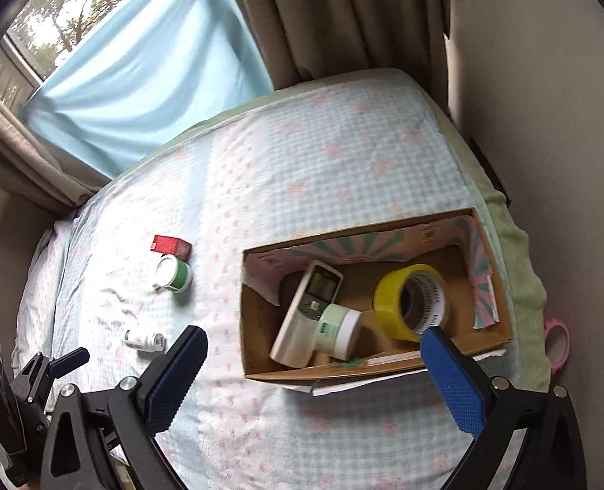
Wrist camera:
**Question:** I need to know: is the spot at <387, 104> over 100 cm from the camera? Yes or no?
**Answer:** no

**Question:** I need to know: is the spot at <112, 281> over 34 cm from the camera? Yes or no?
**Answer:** yes

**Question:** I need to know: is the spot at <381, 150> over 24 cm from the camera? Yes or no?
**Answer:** yes

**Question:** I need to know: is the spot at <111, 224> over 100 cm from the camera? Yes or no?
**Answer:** no

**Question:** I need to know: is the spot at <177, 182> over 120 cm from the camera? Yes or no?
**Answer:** no

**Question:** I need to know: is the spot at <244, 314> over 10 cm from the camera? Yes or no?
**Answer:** yes

